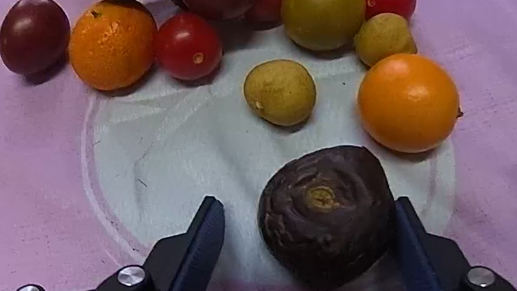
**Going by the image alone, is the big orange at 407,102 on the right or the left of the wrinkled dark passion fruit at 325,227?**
Right

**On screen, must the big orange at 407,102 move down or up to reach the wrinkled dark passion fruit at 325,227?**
Down

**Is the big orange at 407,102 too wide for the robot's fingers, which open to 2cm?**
Yes

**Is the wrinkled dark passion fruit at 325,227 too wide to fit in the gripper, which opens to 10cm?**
No

